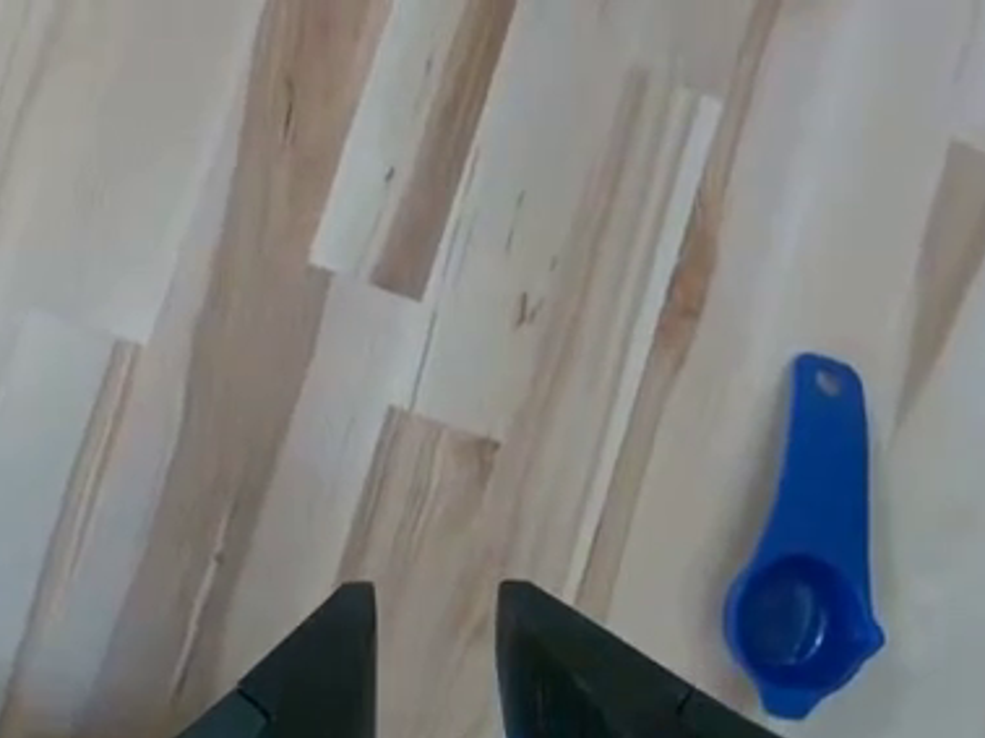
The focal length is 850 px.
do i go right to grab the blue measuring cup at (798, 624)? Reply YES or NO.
YES
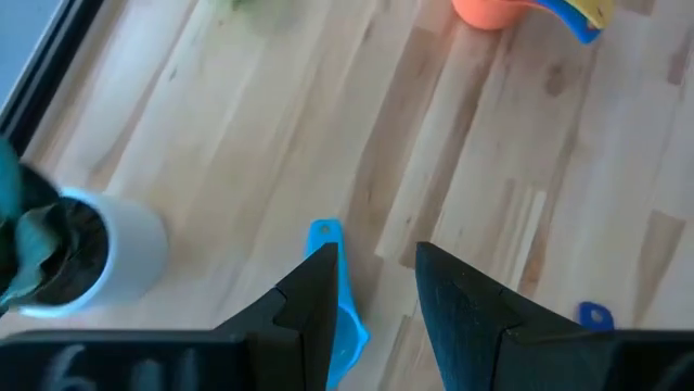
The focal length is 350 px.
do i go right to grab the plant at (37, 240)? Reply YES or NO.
NO
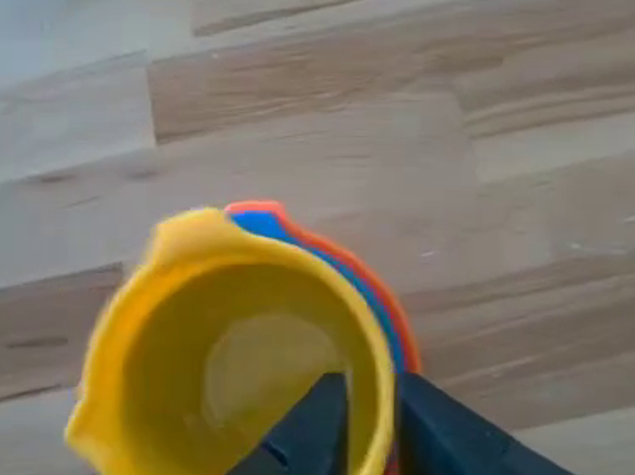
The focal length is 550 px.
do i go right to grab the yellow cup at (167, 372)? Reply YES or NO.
NO
